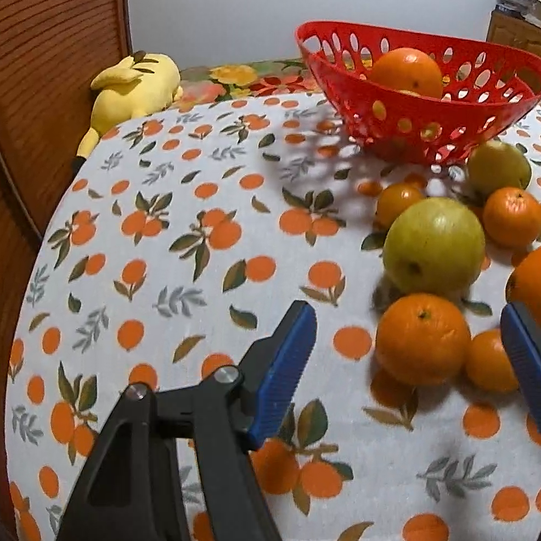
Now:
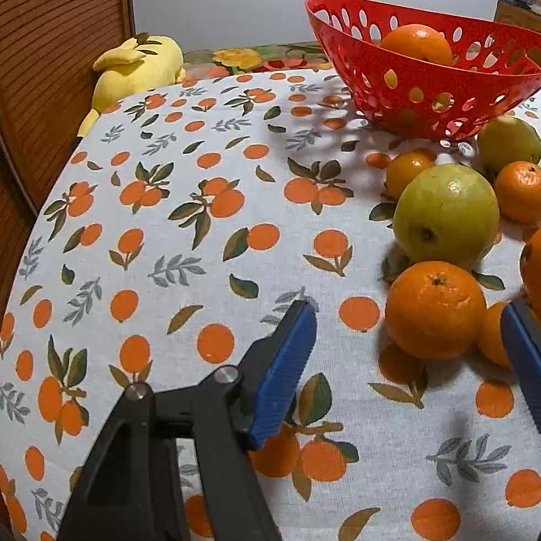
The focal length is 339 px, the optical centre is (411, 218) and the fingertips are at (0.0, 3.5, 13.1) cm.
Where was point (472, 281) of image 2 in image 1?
[457, 314]
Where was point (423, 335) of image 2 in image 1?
[412, 364]
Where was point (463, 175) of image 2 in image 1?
[448, 210]
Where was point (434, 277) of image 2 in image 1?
[420, 311]
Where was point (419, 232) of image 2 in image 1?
[407, 266]
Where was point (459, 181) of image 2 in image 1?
[444, 217]
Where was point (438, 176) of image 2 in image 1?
[424, 213]
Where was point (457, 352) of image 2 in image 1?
[445, 377]
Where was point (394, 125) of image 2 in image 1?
[385, 152]
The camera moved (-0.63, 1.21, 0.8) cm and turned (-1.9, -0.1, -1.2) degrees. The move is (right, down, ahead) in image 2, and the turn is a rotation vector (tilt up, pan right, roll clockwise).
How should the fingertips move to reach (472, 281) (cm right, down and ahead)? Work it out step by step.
Same point in image 1: (457, 314)
Lens distortion: small
Without the rotation = (457, 314) rotated by (1.9, 0.1, 1.2) degrees = (455, 303)
Disparity in y = 303 - 281 = 22 px
Pixels from centre = 303 - 218 = 85 px
Depth = (focal length * move down - pixels from centre * move ahead) / disparity = (339 * 1.21 - 85 * 0.8) / 22 = (410.19 - 68) / 22 = 342.19 / 22 = 15.6 cm
Right of the camera = (x - centre x) * depth / focal length = (472 - 411) * 15.6 / 339 = 2.8 cm
Down from the camera = (y - centre y) * depth / focal length = (281 - 218) * 15.6 / 339 = 2.9 cm
From the fingertips = (right, down, depth) - fingertips = (2.8, 2.9, 15.6) - (0.0, 3.5, 13.1) = (2.8, -0.6, 2.5) cm
Would closing now pinch that exact spot? no
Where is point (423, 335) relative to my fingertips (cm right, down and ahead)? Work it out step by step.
Same point in image 1: (412, 364)
Lens distortion: too large to triangulate
Estimated depth ~ 13.3 cm
Right of the camera ~ 0.5 cm
Down from the camera ~ 4.8 cm
From the fingertips = (right, down, depth) - fingertips = (0.5, 4.8, 13.3) - (0.0, 3.5, 13.1) = (0.5, 1.3, 0.2) cm
Would closing now pinch that exact spot? maybe
